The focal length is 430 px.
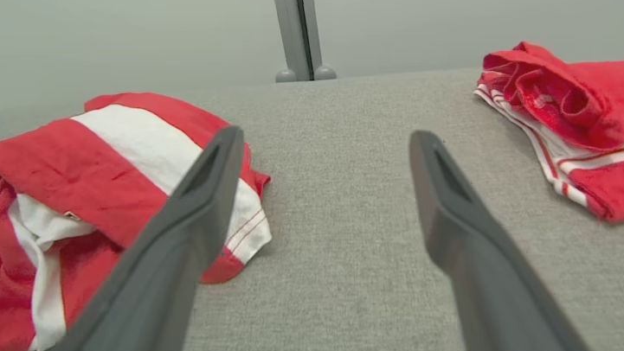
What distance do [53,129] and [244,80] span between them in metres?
0.547

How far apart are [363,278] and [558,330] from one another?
0.582ft

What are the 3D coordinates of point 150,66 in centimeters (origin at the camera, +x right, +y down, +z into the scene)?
(-29.9, -20.3, 76.6)

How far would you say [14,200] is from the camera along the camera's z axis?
23.7 centimetres

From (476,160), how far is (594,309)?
0.393 ft

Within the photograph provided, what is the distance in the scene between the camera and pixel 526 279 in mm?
71

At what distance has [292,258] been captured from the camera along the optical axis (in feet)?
0.837

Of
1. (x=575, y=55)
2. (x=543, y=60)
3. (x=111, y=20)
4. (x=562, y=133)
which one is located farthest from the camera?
(x=111, y=20)

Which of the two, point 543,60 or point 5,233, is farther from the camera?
point 543,60

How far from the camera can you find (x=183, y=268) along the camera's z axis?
0.075m

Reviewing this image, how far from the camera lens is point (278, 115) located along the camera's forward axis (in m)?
0.388

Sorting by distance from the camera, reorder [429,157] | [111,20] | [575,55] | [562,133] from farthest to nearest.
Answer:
1. [111,20]
2. [575,55]
3. [562,133]
4. [429,157]

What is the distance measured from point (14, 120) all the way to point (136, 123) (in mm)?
322

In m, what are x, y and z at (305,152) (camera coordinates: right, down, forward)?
(-0.006, -0.019, 0.332)

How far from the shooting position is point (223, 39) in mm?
714

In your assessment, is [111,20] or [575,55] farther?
[111,20]

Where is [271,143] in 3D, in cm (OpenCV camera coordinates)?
(-3.4, -2.8, 35.1)

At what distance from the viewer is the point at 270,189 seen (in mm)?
304

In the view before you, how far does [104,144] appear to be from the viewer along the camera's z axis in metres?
0.240

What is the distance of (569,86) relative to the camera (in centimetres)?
26.0

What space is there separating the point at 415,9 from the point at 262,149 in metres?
0.438

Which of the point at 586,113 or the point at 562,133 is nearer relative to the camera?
the point at 586,113
